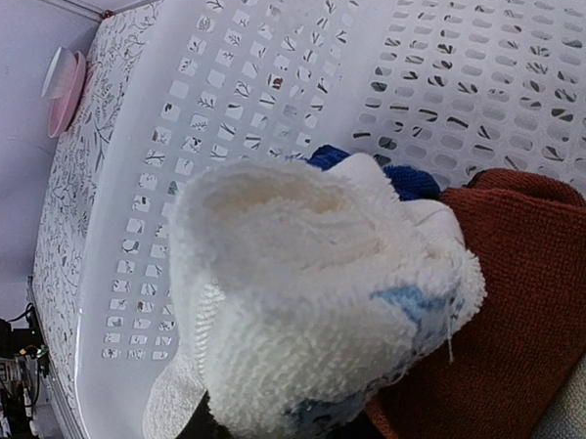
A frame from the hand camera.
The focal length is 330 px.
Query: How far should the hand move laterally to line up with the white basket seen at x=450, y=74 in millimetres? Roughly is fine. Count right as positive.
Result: +85
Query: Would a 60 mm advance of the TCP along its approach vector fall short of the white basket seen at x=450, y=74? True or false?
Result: true
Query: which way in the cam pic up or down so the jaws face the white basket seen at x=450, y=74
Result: up
